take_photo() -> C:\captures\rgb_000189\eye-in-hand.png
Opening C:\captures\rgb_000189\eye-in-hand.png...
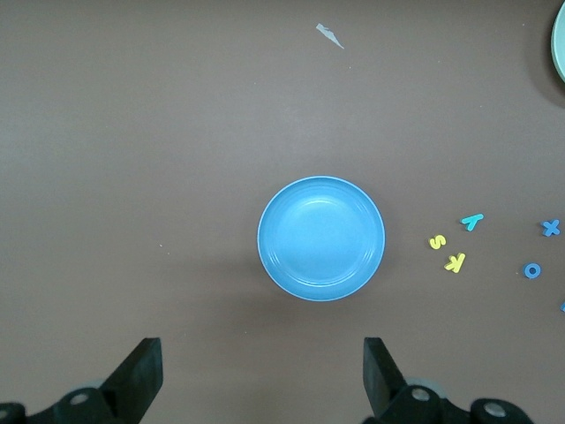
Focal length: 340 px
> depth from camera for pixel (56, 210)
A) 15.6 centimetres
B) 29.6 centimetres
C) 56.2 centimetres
C
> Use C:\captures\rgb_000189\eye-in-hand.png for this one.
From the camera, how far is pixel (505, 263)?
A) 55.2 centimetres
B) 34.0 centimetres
A
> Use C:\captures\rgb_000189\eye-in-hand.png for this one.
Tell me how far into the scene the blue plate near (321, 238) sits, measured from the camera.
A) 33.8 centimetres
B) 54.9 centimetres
B
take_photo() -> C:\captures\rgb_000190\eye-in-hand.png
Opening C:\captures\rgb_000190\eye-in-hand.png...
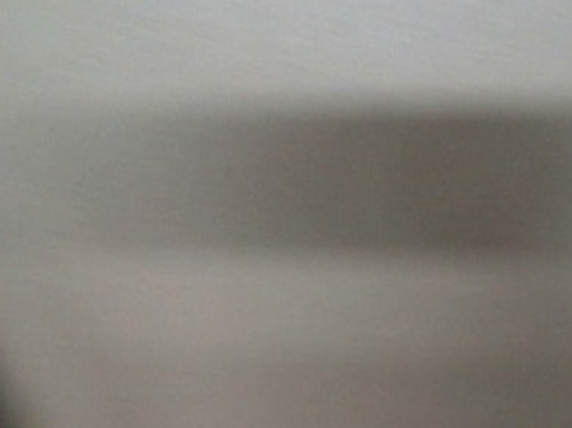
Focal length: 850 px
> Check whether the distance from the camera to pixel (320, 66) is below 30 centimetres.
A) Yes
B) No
A
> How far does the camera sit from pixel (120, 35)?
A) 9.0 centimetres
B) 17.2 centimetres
B
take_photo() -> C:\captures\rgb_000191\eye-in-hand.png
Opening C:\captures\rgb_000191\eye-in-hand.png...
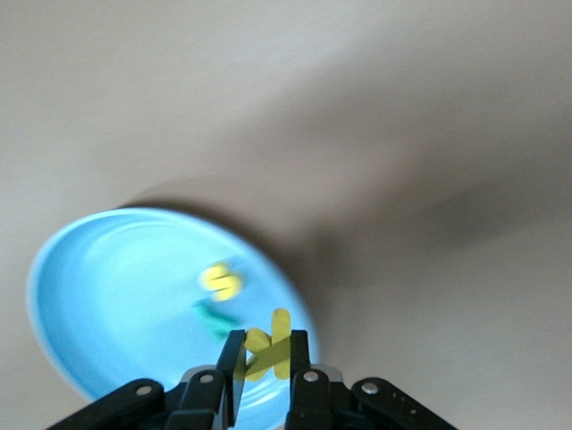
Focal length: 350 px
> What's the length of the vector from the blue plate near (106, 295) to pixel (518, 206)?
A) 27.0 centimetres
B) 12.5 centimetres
A
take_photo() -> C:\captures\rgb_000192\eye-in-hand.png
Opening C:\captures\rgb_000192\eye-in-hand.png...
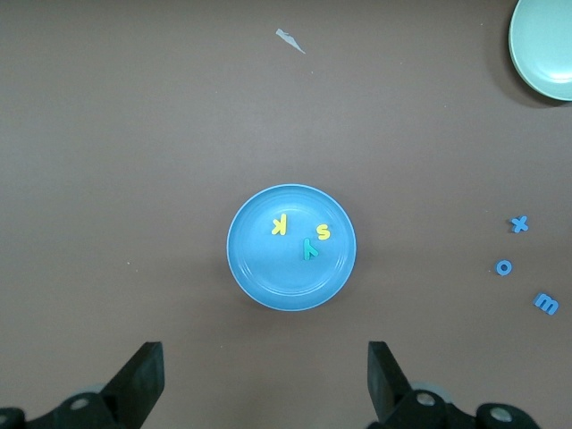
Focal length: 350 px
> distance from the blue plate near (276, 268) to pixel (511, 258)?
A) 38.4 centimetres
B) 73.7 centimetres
A
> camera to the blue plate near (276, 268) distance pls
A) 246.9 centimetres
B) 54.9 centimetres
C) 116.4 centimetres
B
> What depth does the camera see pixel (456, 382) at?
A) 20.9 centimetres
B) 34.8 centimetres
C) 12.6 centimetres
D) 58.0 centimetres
D
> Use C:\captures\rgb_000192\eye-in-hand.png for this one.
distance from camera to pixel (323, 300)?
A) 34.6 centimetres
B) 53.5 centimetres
B
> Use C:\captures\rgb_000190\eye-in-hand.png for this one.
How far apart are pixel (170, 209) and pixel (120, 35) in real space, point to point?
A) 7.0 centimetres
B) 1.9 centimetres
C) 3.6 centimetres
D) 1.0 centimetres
C
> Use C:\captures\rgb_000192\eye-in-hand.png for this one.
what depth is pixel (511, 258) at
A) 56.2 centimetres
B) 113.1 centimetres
A
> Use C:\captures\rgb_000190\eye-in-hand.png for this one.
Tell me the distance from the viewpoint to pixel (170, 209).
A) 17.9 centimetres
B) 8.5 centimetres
A
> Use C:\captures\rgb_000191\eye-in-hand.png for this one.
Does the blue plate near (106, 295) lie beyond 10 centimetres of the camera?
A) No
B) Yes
B
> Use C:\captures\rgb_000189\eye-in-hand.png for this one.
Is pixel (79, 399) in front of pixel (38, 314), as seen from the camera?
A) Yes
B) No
A
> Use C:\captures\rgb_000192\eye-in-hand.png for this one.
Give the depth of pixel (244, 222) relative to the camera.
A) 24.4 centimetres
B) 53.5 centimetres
B
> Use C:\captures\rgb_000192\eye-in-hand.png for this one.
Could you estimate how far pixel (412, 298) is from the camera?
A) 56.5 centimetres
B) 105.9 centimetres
A
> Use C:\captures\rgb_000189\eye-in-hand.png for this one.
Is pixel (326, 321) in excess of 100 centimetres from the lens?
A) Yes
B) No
B
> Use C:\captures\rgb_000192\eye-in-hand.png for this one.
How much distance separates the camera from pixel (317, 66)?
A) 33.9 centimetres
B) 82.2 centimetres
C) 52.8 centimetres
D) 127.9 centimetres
C
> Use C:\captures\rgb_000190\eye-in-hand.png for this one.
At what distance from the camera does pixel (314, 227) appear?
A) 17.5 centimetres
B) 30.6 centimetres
A
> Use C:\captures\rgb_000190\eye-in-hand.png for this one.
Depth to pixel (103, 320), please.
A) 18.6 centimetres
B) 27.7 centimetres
A
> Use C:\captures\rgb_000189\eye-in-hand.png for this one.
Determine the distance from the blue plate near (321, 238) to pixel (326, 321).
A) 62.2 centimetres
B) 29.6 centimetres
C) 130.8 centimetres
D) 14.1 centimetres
D
